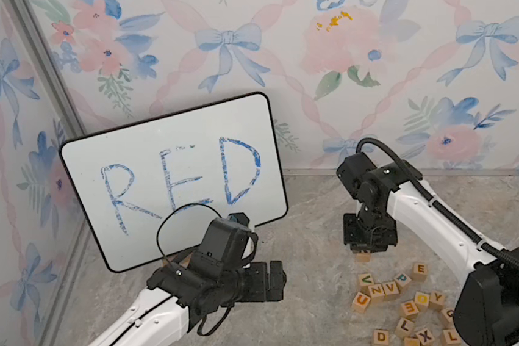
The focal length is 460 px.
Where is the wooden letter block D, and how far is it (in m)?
(380, 335), 0.915 m
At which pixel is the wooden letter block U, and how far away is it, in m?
(360, 302), 0.961 m
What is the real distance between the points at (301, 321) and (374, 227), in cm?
28.9
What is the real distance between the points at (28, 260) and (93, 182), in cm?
25.2
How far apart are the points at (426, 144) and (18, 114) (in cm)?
96.0
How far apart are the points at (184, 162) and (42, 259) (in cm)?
40.4
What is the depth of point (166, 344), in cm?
55.0
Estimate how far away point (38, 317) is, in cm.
100.5
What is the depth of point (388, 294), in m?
0.974
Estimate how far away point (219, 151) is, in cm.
95.3
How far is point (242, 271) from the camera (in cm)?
73.0
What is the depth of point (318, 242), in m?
1.095
